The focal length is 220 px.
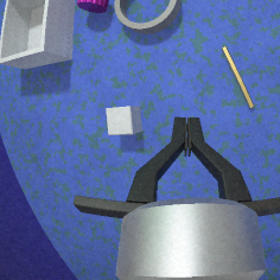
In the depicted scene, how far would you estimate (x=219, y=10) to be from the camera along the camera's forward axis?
0.24 metres

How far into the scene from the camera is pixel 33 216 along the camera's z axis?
5.101 ft

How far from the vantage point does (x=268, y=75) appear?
0.23 m

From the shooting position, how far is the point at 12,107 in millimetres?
405

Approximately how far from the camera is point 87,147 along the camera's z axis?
1.124 feet

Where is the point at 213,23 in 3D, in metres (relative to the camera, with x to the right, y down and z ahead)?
(0.095, -0.149, 0.243)

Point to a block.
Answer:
[123, 120]

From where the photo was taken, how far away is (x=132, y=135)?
310 mm

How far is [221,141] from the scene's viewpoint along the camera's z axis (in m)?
0.27

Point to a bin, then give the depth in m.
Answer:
(30, 24), 0.360 m

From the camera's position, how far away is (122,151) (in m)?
0.32

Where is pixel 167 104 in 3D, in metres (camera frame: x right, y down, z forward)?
(0.037, -0.046, 0.284)
